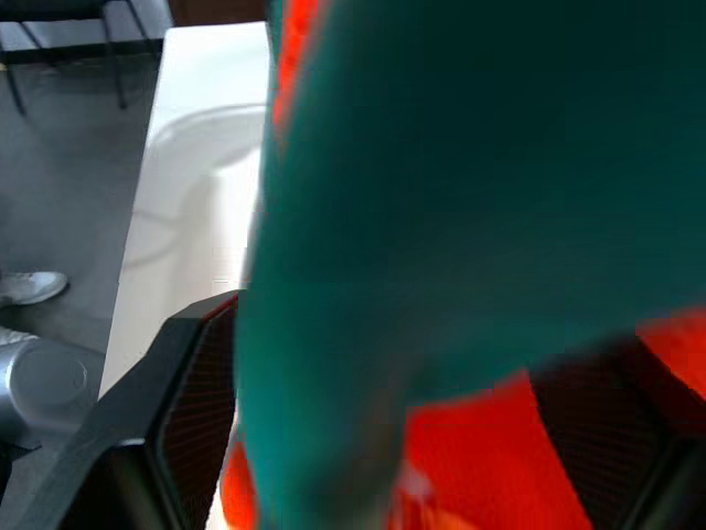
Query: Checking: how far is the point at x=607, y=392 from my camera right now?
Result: ~7.0 cm.
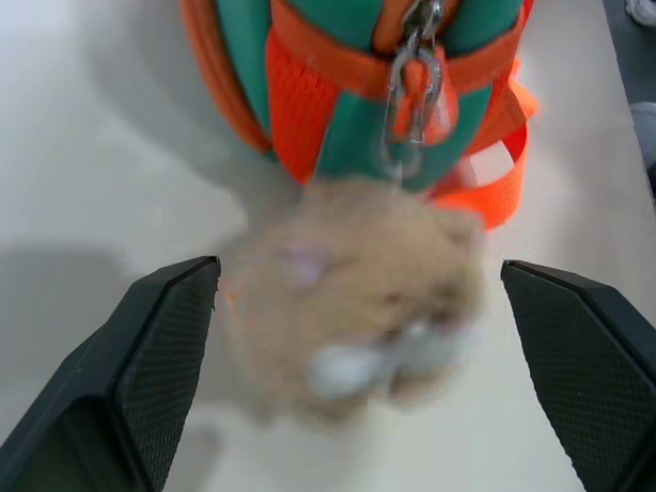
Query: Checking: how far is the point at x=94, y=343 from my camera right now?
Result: ~6.6 cm.
